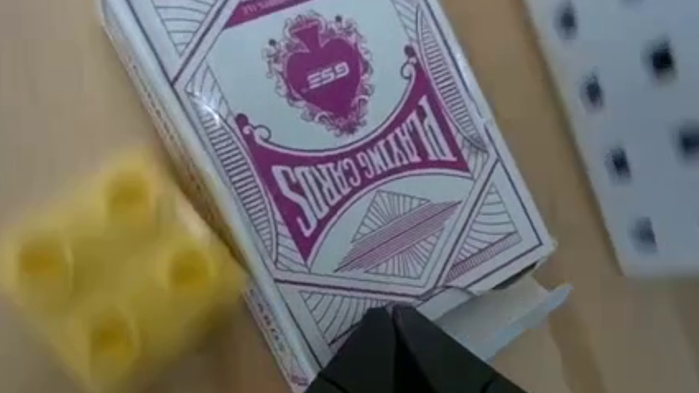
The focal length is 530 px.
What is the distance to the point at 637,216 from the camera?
0.455 feet

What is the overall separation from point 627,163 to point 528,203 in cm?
3.4

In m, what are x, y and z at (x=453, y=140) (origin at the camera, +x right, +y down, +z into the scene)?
(0.023, -0.012, 0.118)

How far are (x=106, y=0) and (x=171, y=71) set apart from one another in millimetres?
18

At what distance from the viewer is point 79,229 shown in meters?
0.085

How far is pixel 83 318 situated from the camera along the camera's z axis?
0.082 metres

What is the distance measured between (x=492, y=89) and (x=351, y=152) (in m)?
0.057

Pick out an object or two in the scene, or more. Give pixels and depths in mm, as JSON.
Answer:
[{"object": "yellow block", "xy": [109, 273], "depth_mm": 84}, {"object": "card pack", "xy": [329, 138], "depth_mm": 108}]

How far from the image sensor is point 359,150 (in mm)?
110

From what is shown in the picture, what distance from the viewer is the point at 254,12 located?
4.16 inches

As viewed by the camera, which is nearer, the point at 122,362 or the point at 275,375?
the point at 122,362

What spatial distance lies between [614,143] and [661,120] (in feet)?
0.047

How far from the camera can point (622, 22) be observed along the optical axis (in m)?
0.128

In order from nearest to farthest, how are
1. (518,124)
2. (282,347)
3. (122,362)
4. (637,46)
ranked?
(122,362)
(282,347)
(637,46)
(518,124)

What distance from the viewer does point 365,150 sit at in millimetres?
110

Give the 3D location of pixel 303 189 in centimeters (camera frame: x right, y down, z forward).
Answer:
(-0.9, -0.1, 10.4)

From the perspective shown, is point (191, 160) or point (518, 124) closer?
point (191, 160)

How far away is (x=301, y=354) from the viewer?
100 mm
